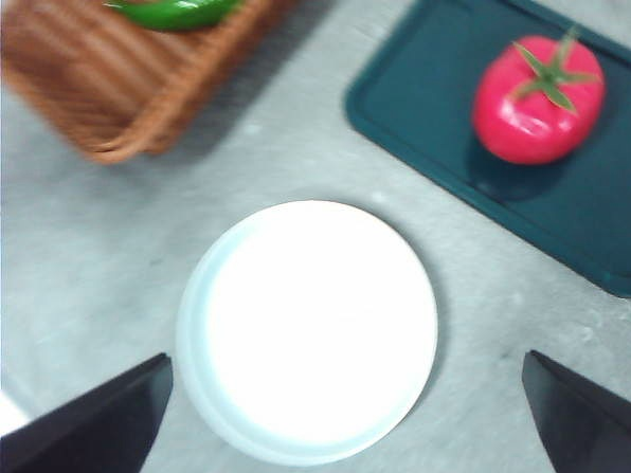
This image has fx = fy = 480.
In the photo, compared with the basket at 118,74, is the tray at 625,202 down or up?
down
With respect to the tray at 625,202, is the basket at 118,74 on the right or the left as seen in the photo?
left
What displacement of the tomato at 539,101, in camera-frame left/right, up/down and forward/back, would make it coincide with the basket at 118,74? [centimeters]
left: 32.1 centimeters, up: 6.7 centimeters, forward: 13.7 centimeters
Will moving the gripper forward by 50 centimeters overshoot the tray at 625,202 at the fingertips? True or false?
true
